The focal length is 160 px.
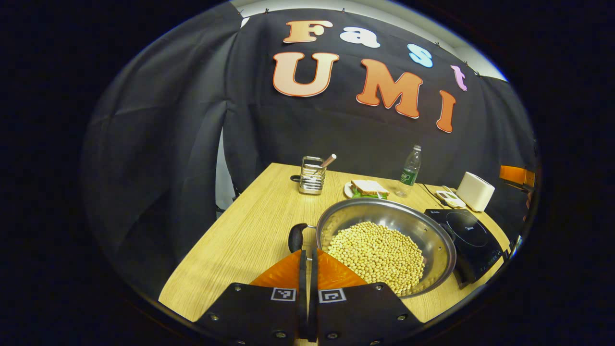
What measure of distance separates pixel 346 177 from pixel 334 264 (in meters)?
0.549

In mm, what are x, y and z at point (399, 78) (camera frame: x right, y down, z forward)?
(464, -561, 521)

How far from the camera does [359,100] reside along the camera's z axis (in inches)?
24.29

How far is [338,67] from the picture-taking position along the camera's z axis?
0.545 m

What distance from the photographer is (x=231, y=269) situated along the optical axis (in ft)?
0.612

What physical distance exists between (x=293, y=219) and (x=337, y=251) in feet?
0.488

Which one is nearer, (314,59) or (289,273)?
(289,273)

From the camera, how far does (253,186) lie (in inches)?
17.94

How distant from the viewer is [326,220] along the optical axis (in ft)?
0.802

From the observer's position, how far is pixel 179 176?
0.498 meters

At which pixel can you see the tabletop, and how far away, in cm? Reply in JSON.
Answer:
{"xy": [250, 235], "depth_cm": 27.1}

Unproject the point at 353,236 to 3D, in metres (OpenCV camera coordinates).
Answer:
(0.087, 0.132, 0.267)

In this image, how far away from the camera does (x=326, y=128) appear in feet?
2.302

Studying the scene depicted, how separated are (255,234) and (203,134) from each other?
1.972 feet

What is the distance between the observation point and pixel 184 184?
1.735 feet

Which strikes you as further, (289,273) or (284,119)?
(284,119)

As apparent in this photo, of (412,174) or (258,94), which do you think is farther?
(258,94)

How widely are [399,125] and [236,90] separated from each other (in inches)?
33.90
